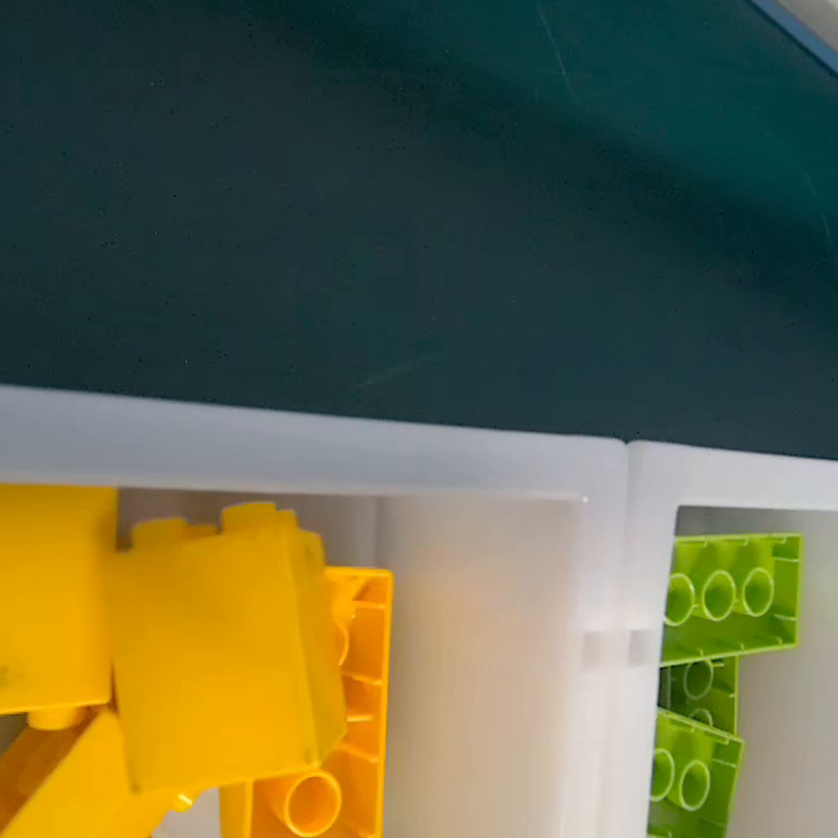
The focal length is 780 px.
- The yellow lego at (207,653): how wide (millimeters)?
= 40
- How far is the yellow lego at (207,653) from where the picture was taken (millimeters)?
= 138
